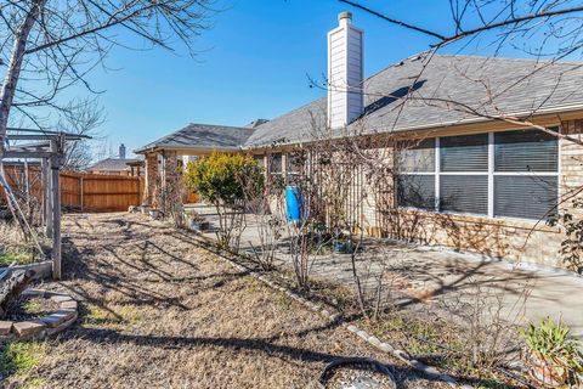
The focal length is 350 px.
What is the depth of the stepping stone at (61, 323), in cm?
413.9
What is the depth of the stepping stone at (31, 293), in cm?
503.9
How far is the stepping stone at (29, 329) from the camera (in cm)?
389.3
